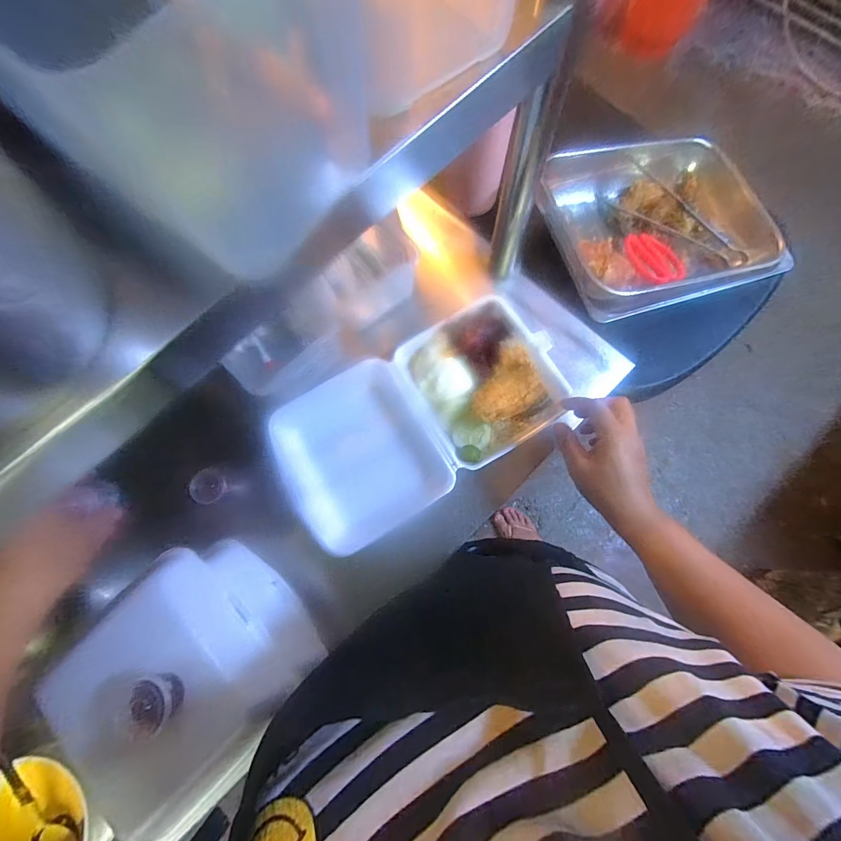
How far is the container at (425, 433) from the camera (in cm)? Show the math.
Edge pixels: (288, 497), (543, 350)
True size ≈ 35.5 cm
Apparent size = sqrt((543 - 288)^2 + (497 - 350)^2) = 294 px
Focal length ≈ 380 px
Depth = focal length * true size / apparent size = 380 * 35.5 / 294 = 45.9 cm
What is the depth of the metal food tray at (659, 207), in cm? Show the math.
Edge pixels: (556, 246), (754, 190)
True size ≈ 31.7 cm
Apparent size = sqrt((754 - 556)^2 + (246 - 190)^2) = 206 px
Depth = focal length * true size / apparent size = 380 * 31.7 / 206 = 58.5 cm
